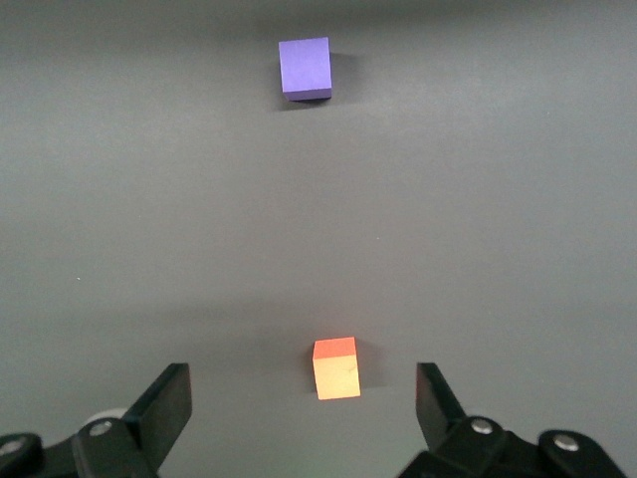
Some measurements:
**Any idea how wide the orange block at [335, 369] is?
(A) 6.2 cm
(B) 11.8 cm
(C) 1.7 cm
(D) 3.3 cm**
(A) 6.2 cm

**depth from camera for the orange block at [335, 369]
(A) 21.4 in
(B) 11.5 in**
(A) 21.4 in

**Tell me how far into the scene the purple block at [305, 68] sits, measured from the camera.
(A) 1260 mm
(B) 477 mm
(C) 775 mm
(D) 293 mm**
(B) 477 mm

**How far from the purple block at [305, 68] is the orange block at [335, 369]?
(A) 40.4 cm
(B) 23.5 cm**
(A) 40.4 cm

